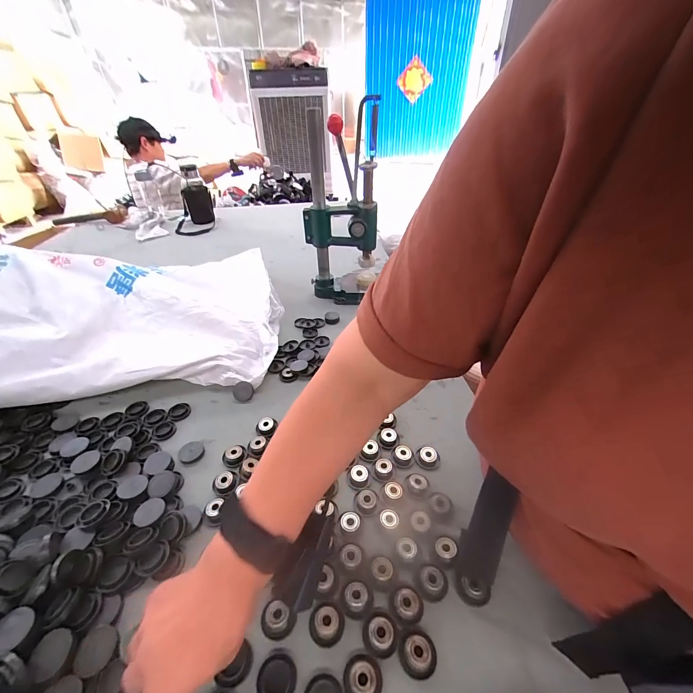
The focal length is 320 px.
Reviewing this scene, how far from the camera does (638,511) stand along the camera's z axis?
153mm

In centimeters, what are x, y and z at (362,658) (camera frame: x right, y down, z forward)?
(1.4, 27.1, 27.6)

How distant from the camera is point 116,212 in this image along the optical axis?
1.375 metres

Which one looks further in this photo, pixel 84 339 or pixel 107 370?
pixel 84 339

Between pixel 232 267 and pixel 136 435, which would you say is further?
pixel 232 267

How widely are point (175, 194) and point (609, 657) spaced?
235.8 cm

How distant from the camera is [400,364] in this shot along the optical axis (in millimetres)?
218

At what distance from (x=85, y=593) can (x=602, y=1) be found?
21.60 inches

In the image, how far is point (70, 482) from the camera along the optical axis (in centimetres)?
40.8

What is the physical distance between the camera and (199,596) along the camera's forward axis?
0.231m

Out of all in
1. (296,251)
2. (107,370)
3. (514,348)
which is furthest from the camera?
(296,251)

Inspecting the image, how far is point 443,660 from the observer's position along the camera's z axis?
280mm

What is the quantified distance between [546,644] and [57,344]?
2.523 feet

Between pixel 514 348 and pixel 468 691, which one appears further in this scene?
pixel 468 691

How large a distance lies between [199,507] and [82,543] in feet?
0.383

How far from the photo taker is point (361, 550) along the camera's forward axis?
34.2 centimetres

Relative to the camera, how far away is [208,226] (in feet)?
4.188

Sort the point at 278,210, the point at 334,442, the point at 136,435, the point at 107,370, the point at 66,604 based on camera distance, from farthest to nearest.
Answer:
the point at 278,210, the point at 107,370, the point at 136,435, the point at 66,604, the point at 334,442

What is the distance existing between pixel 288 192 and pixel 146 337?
4.619ft

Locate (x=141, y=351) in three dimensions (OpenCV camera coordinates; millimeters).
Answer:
(-395, 10, 613)

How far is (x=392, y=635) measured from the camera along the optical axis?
0.283 metres

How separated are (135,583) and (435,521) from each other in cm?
32.1

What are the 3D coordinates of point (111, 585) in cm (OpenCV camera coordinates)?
(-23.0, 23.4, 31.1)
